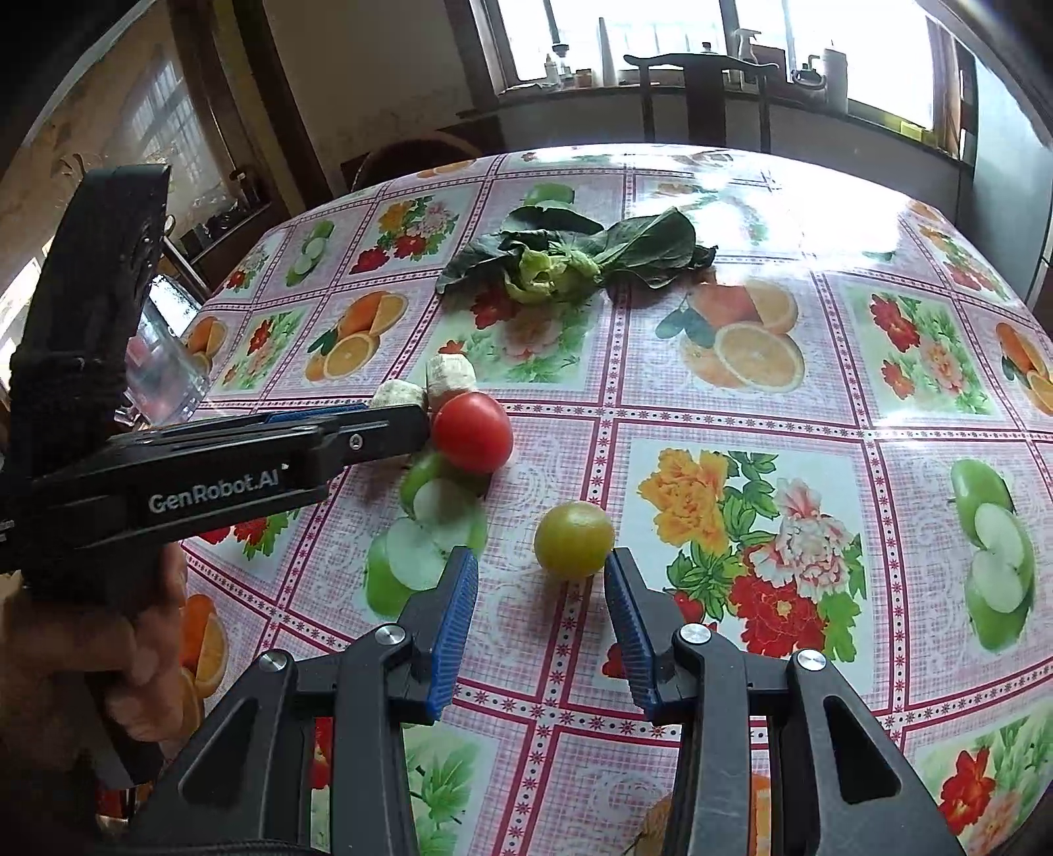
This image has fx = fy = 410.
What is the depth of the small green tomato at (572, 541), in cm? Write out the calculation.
Real size ≈ 2.5 cm
Endpoints: (555, 576), (591, 504)
Size in pixels = sqrt((591 - 555)^2 + (576 - 504)^2) = 80 px
Depth = focal length * real size / size in pixels = 410 * 2.5 / 80 = 12.8 cm
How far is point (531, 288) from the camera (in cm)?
21.7
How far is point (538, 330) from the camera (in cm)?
21.6
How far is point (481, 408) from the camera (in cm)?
15.7
